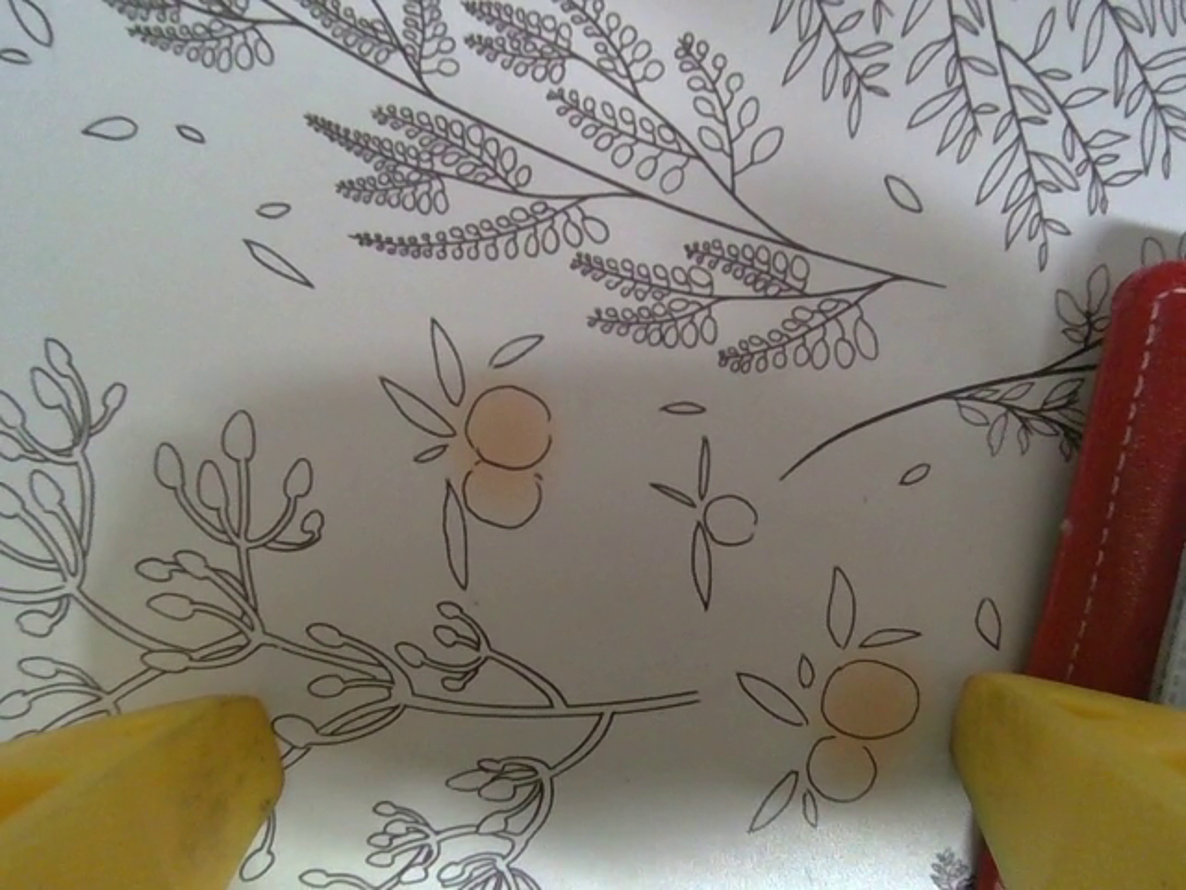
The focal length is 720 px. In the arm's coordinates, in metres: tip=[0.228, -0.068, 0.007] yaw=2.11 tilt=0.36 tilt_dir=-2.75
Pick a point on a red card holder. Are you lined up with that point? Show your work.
Red card holder: pixel (1097, 640)
Spot straight below the gripper: (613, 710)
Gap right in the image: about 0.059 m
Gap up in the image: about 0.010 m
Image right, in the arm's axes = (cos(yaw), sin(yaw)) = (cos(2.11), sin(2.11)) = (-0.513, 0.858)
Image up, in the arm's axes = (-sin(yaw), cos(yaw)) = (-0.858, -0.513)
Move = gap right * image right + gap up * image up = 0.059 * (-0.513, 0.858) + 0.010 * (-0.858, -0.513) = (-0.039, 0.045) m
Goal = tip + move = (0.228, -0.068) + (-0.039, 0.045) = (0.189, -0.023) m
Distance to move = sqrt((-0.039)^2 + 0.045^2) = 0.060 m
Lined up (within 0.02 m)? 0.060 >= 0.02, so no
